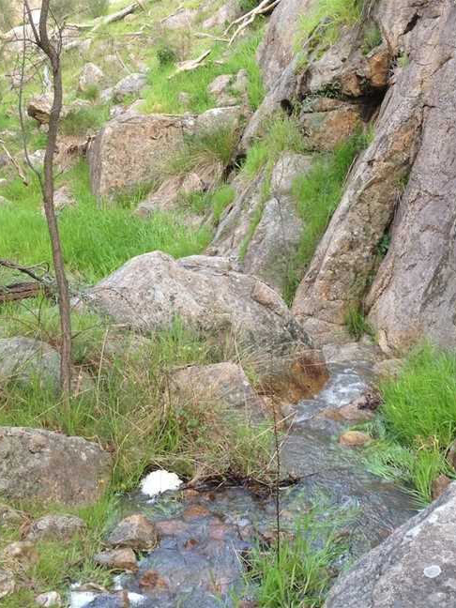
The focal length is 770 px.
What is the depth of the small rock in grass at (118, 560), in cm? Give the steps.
Edges: (93, 559), (137, 559)
Real span ≈ 18.4 cm
Span in pixels = 137 - 93 = 44 px
Depth = focal length · real span / span in pixels = 770 · 18.4 / 44 = 322.0 cm
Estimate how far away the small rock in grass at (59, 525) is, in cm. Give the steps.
Edges: (28, 527), (84, 527)
Real span ≈ 23.9 cm
Span in pixels = 84 - 28 = 56 px
Depth = focal length · real span / span in pixels = 770 · 23.9 / 56 = 328.6 cm
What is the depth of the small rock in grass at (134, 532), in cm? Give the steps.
Edges: (106, 537), (157, 537)
Real span ≈ 22.4 cm
Span in pixels = 157 - 106 = 51 px
Depth = focal length · real span / span in pixels = 770 · 22.4 / 51 = 338.2 cm
